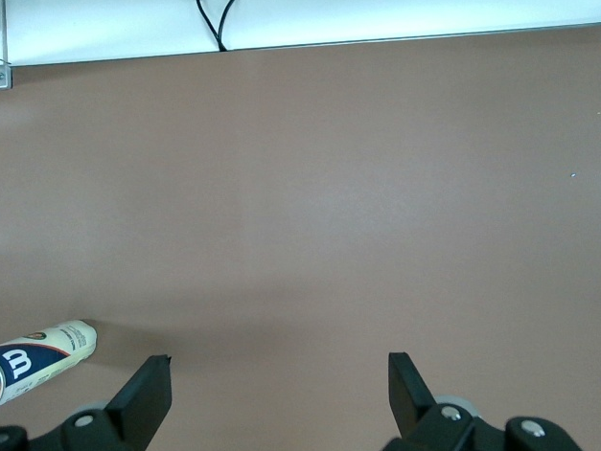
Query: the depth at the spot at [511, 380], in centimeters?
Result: About 62.8 centimeters
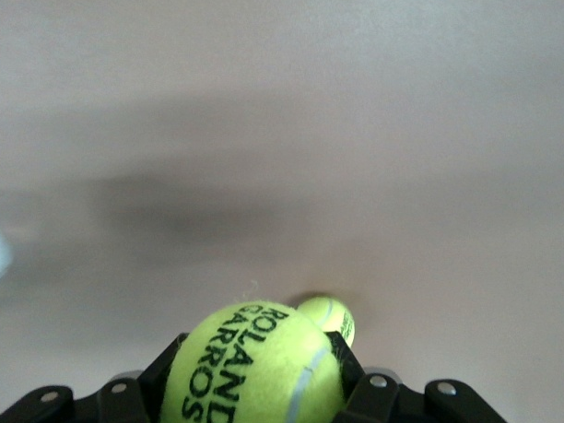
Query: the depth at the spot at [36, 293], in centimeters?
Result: About 40.5 centimeters
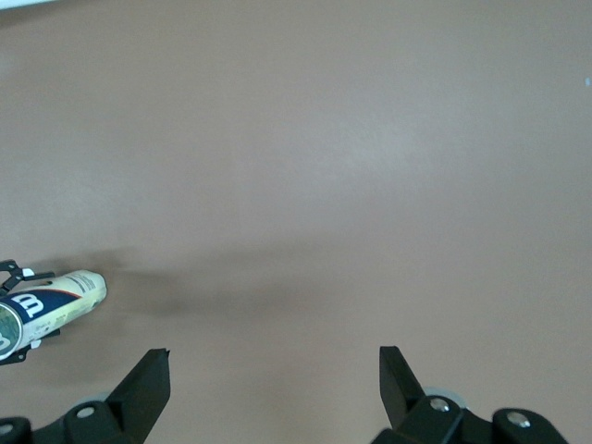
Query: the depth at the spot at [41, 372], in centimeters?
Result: About 67.9 centimeters
